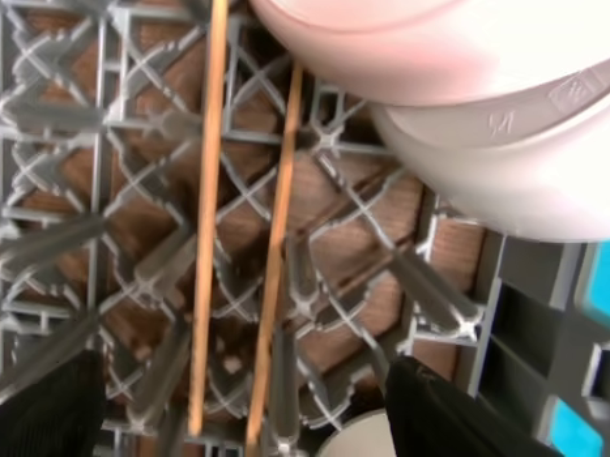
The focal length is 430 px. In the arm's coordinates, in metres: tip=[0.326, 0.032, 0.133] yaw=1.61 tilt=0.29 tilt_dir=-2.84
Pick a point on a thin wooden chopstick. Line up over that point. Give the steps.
Thin wooden chopstick: pixel (210, 157)
Spot straight below the gripper: (264, 252)
Gap right in the picture ≈ -0.022 m
Gap up in the picture ≈ 0.045 m
Picture right, in the arm's axes = (cos(yaw), sin(yaw)) = (cos(1.61), sin(1.61)) = (-0.039, 0.999)
Picture up, in the arm's axes = (-sin(yaw), cos(yaw)) = (-0.999, -0.039)
Move = gap right × picture right + gap up × picture up = -0.022 × (-0.039, 0.999) + 0.045 × (-0.999, -0.039) = (-0.044, -0.024) m
Target = tip + move = (0.326, 0.032) + (-0.044, -0.024) = (0.282, 0.008) m
Length of the move = √((-0.044)² + (-0.024)²) = 0.050 m
Lined up before moving (within 0.02 m)? 0.050 ≥ 0.02, so no
